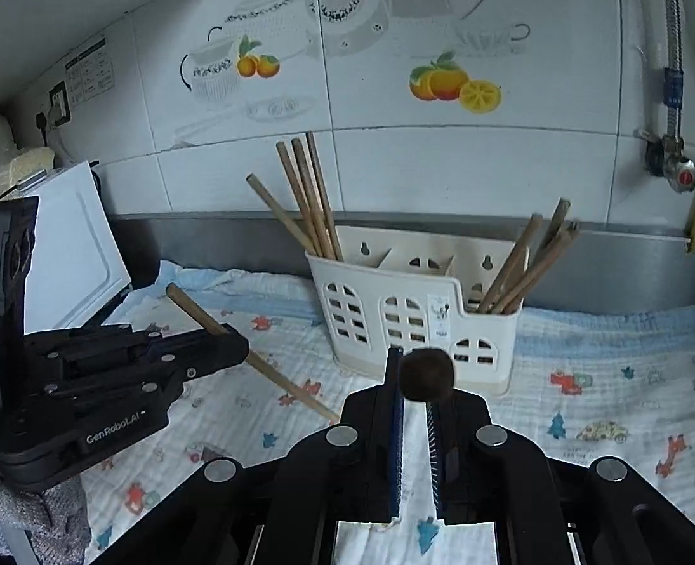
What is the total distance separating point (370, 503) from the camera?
0.07 metres

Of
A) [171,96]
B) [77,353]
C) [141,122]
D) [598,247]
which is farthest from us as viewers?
[141,122]

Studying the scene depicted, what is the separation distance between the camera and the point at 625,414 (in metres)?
0.29

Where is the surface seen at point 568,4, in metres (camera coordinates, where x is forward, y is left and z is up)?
(0.268, -0.208, 0.277)

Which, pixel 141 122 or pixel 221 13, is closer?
pixel 221 13

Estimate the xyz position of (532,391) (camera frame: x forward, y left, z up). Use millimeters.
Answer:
(345, -179, -111)

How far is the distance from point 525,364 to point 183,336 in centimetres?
33.3

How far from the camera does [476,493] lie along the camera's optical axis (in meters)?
0.07

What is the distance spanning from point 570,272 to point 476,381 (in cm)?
18.1

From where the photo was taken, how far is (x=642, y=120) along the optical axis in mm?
298

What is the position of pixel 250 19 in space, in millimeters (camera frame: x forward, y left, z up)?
(396, 134, 320)

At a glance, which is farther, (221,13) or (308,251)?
(221,13)

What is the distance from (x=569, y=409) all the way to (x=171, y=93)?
2.138ft

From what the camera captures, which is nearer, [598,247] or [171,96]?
[598,247]

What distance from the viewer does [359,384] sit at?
40.0 cm

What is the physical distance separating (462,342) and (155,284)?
21.55 inches

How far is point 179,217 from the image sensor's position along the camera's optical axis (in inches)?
23.54

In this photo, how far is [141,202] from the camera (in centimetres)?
64.7

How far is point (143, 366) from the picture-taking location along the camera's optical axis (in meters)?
0.16

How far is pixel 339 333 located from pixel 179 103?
40.9 cm

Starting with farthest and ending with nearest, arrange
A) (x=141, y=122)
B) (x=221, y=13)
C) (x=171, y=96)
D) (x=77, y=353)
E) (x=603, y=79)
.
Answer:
(x=141, y=122), (x=171, y=96), (x=221, y=13), (x=603, y=79), (x=77, y=353)

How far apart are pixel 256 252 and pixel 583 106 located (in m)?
0.47

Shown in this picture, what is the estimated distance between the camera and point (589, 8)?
0.26 meters
